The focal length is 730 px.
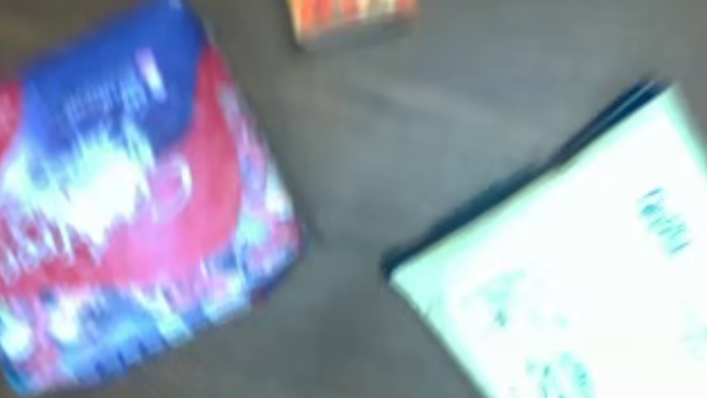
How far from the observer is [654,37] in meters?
0.327

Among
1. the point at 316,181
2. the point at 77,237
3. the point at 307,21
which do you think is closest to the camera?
the point at 77,237

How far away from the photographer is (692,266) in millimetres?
281

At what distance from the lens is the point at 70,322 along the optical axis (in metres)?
0.272

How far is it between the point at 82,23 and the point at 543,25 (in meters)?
0.212

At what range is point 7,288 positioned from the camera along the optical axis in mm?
271

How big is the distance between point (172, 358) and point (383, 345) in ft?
0.311

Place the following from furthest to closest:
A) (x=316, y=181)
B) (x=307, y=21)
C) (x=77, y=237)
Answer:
1. (x=316, y=181)
2. (x=307, y=21)
3. (x=77, y=237)

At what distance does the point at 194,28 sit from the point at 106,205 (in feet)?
0.256

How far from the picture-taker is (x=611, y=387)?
0.280m

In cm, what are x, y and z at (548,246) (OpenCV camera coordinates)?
(7.7, 1.9, 29.0)

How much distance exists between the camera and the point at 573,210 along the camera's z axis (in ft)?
0.962

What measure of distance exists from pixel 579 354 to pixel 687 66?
0.462ft

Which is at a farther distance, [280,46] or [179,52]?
[280,46]

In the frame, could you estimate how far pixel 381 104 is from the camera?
1.082 ft

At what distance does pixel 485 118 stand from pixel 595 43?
2.35 inches

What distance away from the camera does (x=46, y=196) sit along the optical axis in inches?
10.64

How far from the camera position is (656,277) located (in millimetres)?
281

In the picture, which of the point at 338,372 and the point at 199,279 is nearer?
the point at 199,279

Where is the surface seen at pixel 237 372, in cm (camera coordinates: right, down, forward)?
(-5.1, 7.7, 32.4)

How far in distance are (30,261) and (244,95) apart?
0.118 meters

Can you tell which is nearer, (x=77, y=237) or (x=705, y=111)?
(x=77, y=237)

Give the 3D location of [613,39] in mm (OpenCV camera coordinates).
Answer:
(116, -71, 327)
